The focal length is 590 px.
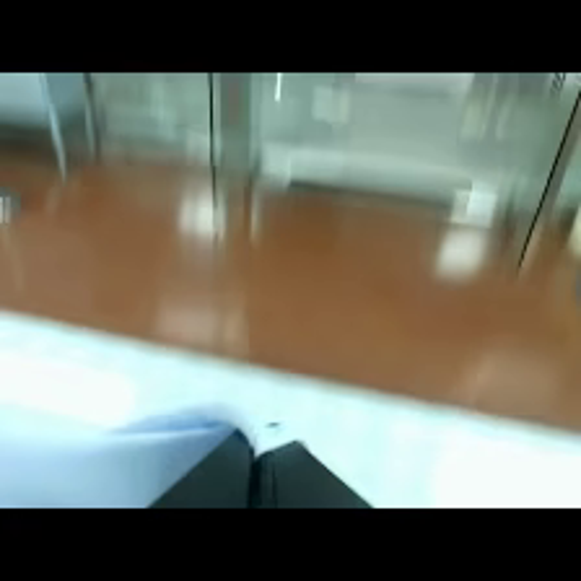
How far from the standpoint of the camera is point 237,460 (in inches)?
6.33

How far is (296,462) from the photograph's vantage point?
16.0 cm
